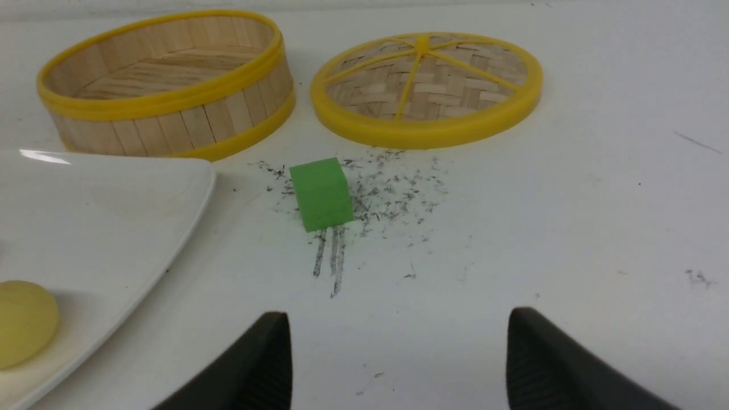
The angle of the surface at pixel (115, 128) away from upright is 1°.
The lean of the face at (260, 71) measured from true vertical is 4°.
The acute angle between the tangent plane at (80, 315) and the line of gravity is 89°.
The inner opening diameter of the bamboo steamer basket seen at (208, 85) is 21.7 cm.
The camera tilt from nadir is 53°.
